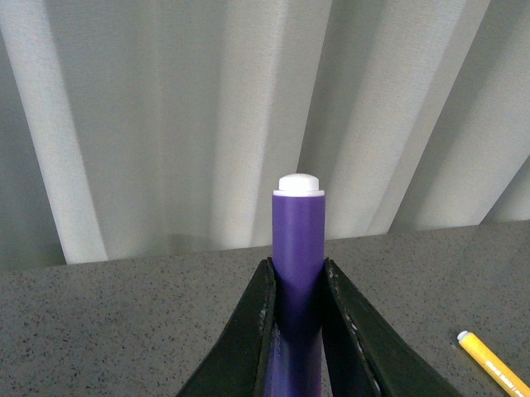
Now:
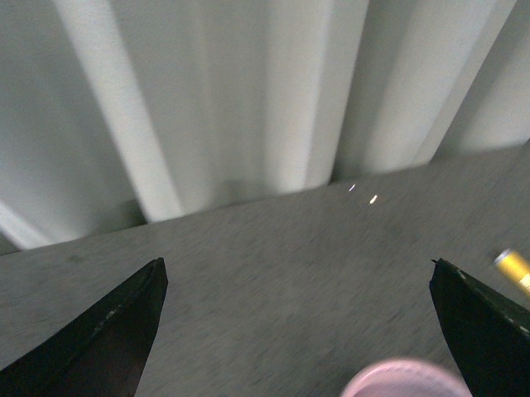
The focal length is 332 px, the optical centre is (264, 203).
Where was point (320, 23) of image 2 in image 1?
[268, 61]
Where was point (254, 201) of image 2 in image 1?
[194, 254]
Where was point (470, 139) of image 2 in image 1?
[425, 216]
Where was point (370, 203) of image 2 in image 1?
hidden
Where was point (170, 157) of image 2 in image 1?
[97, 182]
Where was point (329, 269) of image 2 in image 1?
hidden
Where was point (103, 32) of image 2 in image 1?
[29, 20]
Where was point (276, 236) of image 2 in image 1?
[211, 292]
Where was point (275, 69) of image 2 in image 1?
[225, 109]
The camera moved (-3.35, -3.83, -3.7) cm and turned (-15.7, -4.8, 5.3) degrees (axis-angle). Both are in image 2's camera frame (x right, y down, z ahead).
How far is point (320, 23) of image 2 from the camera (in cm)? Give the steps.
Match in image 1: (268, 61)
Lens distortion: small
Without the rotation = (268, 61) rotated by (15.7, 4.8, -5.3) degrees = (279, -66)
Parallax in y = -66 − 23 = -89 px
Pixels from centre = -66 − 203 = -269 px
Depth = (focal length × move down − pixels from centre × move ahead) / parallax = (332 × (-3.83) − (-269) × (-3.7)) / (-89) = (-1271.56 − 995.3) / (-89) = -2266.86 / (-89) = 25.5 cm
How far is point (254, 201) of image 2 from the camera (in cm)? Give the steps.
Match in image 1: (194, 254)
Lens distortion: small
Without the rotation = (194, 254) rotated by (15.7, 4.8, -5.3) degrees = (224, 167)
Parallax in y = 167 − 201 = -34 px
Pixels from centre = 167 − 203 = -36 px
Depth = (focal length × move down − pixels from centre × move ahead) / parallax = (332 × (-3.83) − (-36) × (-3.7)) / (-34) = (-1271.56 − 133.2) / (-34) = -1404.76 / (-34) = 41.3 cm
